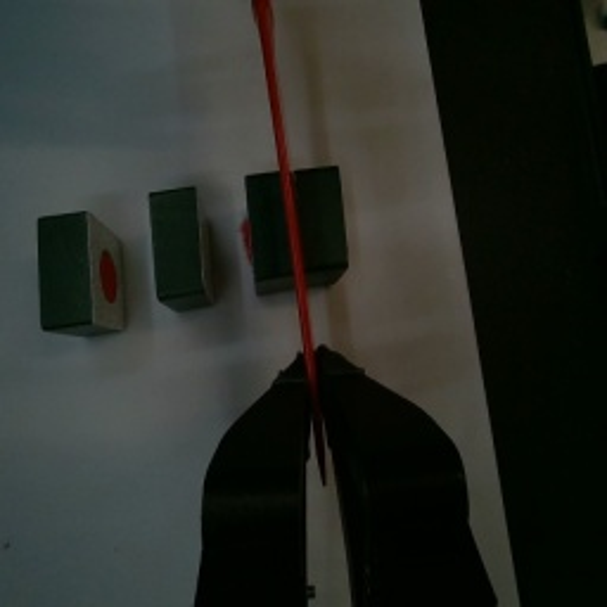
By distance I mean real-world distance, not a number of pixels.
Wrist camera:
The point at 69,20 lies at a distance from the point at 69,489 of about 0.169 m.
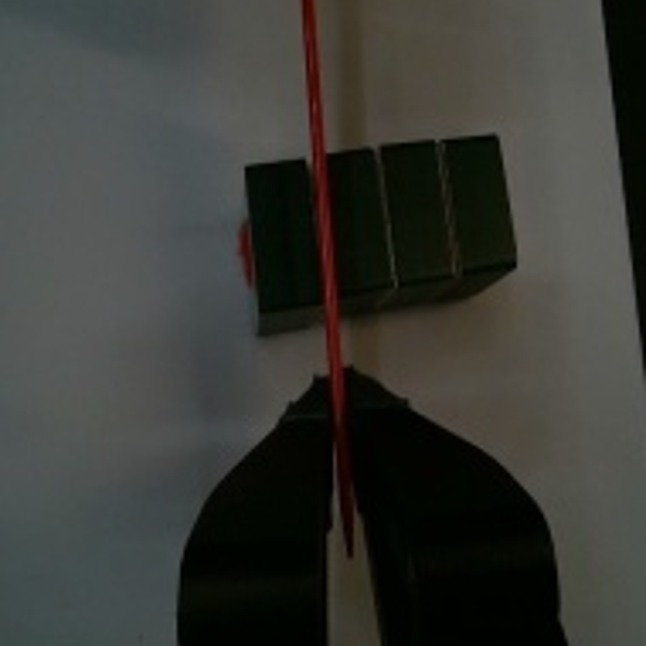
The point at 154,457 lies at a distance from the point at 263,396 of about 0.038 m.
